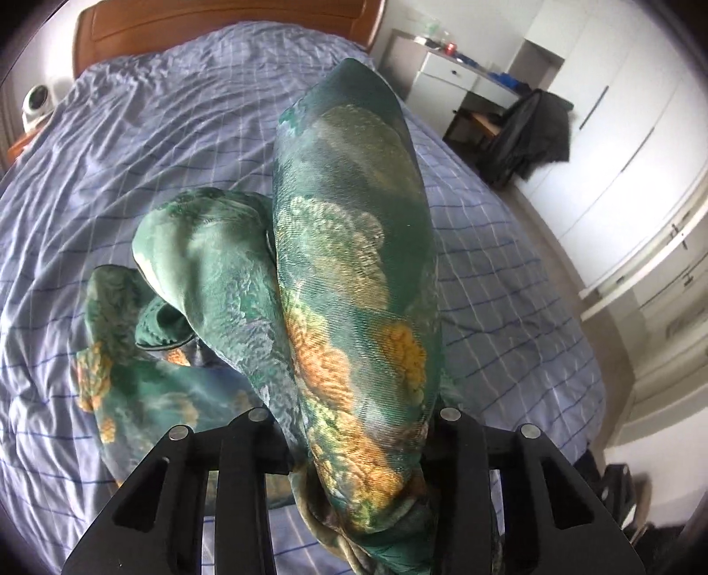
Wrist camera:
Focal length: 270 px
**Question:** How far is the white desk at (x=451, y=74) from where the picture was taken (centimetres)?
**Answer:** Estimated at 114.4 cm.

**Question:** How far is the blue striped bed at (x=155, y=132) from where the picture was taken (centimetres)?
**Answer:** Estimated at 41.9 cm.

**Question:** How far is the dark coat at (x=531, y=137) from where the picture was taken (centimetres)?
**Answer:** Estimated at 127.4 cm.

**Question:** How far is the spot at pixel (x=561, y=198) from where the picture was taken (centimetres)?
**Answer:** Estimated at 151.0 cm.

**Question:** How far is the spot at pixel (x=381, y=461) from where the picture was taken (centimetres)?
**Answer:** Estimated at 6.1 cm.

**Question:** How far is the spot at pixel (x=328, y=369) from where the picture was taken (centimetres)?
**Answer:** Estimated at 6.5 cm.

